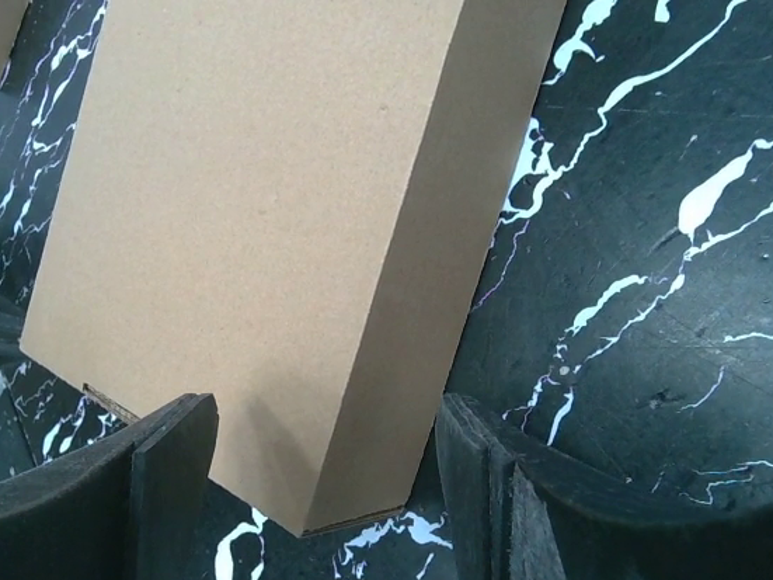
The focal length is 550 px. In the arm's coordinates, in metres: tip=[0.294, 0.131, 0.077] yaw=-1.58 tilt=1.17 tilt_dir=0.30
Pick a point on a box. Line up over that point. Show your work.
Box: at (286, 176)
Where the gripper would land: (326, 404)
Error right in the image: about -0.013 m
Error up in the image: about 0.070 m
Image right, in the arm's axes = (cos(yaw), sin(yaw)) = (cos(-1.58), sin(-1.58)) = (-0.009, -1.000)
Image up, in the arm's axes = (-sin(yaw), cos(yaw)) = (1.000, -0.009)
Move = error right * image right + error up * image up = -0.013 * (-0.009, -1.000) + 0.070 * (1.000, -0.009) = (0.070, 0.012) m
Goal = tip + move = (0.294, 0.131) + (0.070, 0.012) = (0.364, 0.143) m
Distance to move = sqrt(0.070^2 + 0.012^2) = 0.071 m
Lined up before the move (within 0.02 m)? 0.071 >= 0.02, so no
